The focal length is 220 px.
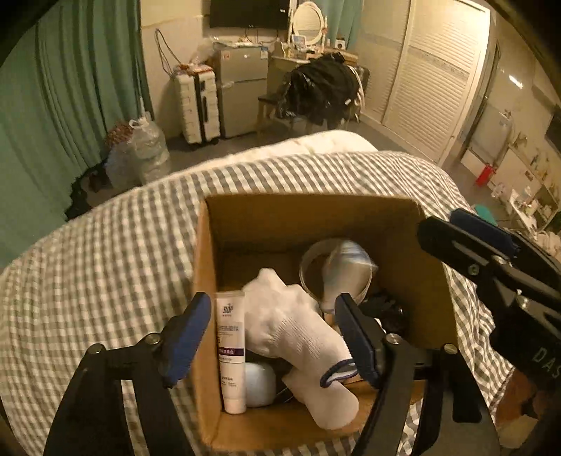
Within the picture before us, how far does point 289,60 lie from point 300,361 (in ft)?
6.292

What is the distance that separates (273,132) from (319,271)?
170.7 cm

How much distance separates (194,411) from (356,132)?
7.731 feet

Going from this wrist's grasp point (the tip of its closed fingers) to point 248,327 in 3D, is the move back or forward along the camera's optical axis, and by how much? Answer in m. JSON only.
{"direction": "forward", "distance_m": 0.038}

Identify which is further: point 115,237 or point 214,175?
point 214,175

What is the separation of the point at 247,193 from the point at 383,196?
125 millimetres

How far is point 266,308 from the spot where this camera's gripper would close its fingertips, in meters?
0.047

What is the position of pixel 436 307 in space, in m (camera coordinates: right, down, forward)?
(0.157, 0.064, 0.155)

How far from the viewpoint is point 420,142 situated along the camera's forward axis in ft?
5.321

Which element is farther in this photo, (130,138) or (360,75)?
(360,75)

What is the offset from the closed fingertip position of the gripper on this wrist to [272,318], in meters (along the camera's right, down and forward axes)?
(0.000, 0.028, 0.036)

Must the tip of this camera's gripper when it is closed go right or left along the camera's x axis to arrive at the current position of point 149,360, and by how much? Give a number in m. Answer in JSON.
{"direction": "left", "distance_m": 0.044}

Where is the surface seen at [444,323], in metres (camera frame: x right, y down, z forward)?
(0.160, 0.078, 0.142)

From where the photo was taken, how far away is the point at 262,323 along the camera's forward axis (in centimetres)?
16.7

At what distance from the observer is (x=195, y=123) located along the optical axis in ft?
4.421

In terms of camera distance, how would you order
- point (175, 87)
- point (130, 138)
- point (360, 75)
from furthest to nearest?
point (360, 75) > point (175, 87) > point (130, 138)

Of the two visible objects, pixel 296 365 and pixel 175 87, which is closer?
pixel 296 365

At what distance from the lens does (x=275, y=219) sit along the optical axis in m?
0.193

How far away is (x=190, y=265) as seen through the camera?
23.5 centimetres

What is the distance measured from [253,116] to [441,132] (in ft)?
5.733

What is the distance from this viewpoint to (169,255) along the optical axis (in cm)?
23.9

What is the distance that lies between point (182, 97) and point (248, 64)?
54.8cm

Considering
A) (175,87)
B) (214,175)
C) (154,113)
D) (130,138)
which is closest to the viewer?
(214,175)

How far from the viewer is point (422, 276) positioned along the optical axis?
7.07 inches

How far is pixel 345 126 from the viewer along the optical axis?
1939 millimetres

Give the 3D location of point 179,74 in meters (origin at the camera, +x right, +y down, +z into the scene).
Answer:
(-0.654, -1.164, 1.084)

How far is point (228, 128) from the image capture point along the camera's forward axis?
1540mm
